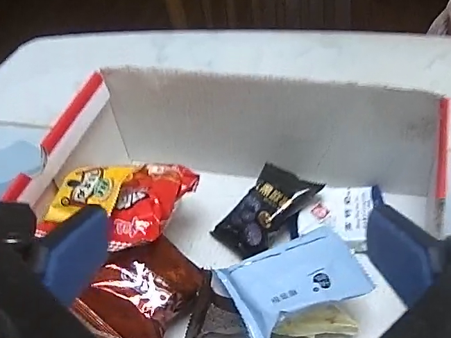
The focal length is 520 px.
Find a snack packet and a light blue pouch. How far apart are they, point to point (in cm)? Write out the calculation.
Snack packet: pixel (279, 194), depth ≈ 38.4 cm
Light blue pouch: pixel (314, 269), depth ≈ 30.0 cm
Offset across the image ≈ 3.5 cm
Depth offset = 38.4 - 30.0 = 8.4 cm
Straight-line distance = sqrt(offset across the image^2 + depth offset^2) = sqrt(3.5^2 + 8.4^2) = 9.1 cm
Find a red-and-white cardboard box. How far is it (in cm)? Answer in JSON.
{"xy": [338, 134], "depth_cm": 39.0}
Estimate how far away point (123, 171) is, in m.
0.356
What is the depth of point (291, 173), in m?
0.429
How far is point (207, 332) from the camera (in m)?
0.334
